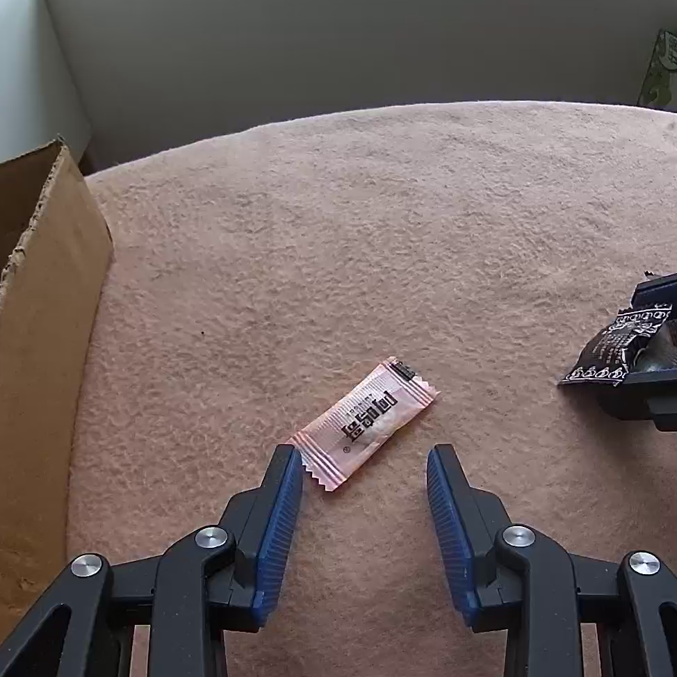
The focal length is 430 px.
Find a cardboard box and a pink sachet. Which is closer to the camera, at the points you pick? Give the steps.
Cardboard box: at (19, 246), depth ≈ 10.1 cm
Pink sachet: at (336, 443), depth ≈ 13.0 cm
Depths: 10.1 < 13.0
Closer to the camera: cardboard box
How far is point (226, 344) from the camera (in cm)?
15.2
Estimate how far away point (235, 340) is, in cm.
15.3
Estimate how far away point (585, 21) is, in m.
0.542
